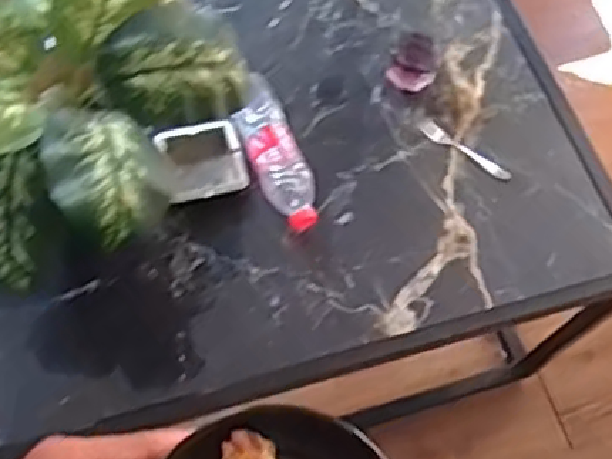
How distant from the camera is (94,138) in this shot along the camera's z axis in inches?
29.59

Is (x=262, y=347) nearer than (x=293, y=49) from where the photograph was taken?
Yes

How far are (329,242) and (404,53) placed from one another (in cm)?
29.3

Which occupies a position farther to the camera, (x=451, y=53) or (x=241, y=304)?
(x=451, y=53)

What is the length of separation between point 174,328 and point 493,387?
2.490ft

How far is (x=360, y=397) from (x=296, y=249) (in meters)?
0.518

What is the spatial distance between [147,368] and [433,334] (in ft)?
1.146

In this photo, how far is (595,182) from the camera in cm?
111.6

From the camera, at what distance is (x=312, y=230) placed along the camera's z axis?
3.449 feet

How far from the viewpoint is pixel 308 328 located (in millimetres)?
1009

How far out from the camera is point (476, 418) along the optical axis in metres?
1.504

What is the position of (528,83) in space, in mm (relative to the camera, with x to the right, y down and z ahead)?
(322, -213, 1172)

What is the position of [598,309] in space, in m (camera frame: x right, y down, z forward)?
(0.437, 0.117, 1.248)

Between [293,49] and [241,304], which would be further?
[293,49]

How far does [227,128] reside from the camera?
1078 mm

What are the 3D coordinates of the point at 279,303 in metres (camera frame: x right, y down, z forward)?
(-0.033, 0.090, 1.014)

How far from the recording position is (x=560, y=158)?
3.686ft

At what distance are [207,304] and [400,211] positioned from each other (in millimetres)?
283

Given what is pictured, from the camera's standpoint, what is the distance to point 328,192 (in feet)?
3.525

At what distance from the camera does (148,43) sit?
31.27 inches

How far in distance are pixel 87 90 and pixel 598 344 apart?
115.6 cm
